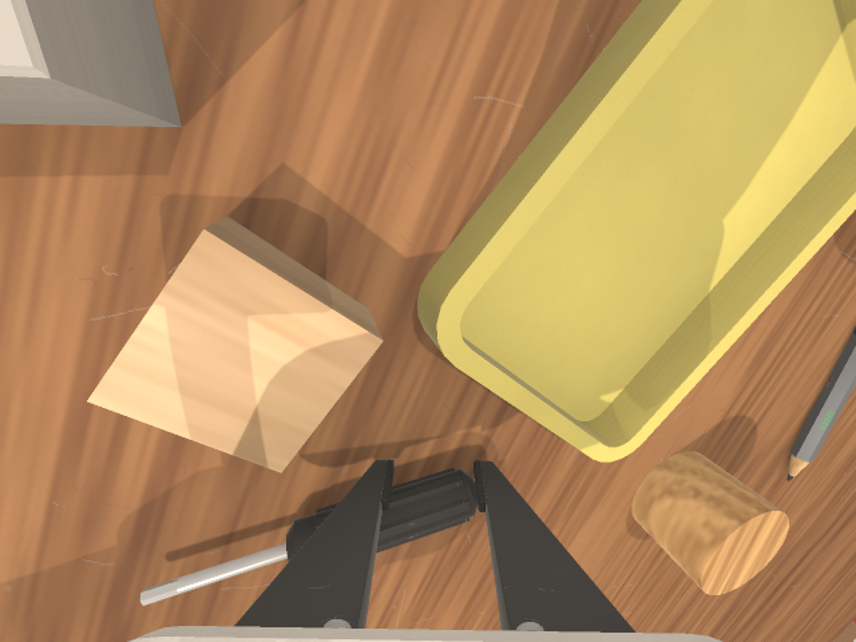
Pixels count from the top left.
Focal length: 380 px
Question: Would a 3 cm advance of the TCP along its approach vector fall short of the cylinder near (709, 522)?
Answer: No.

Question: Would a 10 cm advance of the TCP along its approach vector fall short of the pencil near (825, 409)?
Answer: No.

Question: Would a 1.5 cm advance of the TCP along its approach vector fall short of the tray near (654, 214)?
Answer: Yes.

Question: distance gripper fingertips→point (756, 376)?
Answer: It measures 0.166 m.

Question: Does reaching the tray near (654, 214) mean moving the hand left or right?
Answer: Right, judging by the image.

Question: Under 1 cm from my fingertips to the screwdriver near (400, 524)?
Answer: No.

